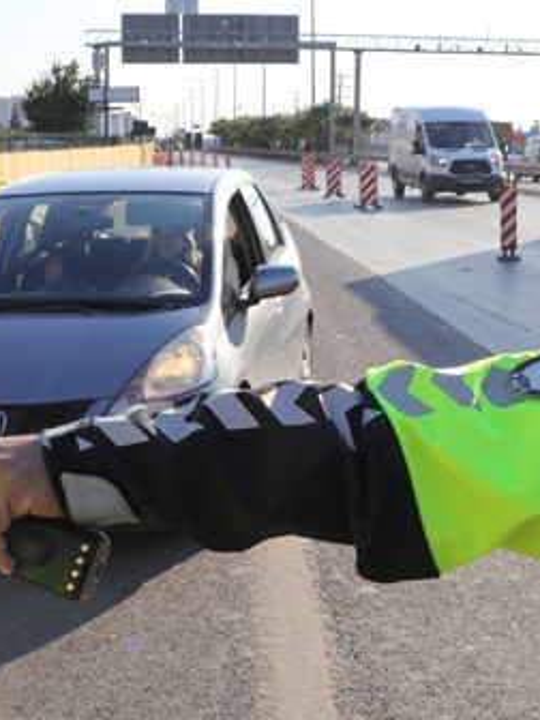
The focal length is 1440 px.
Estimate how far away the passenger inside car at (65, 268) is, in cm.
703.9
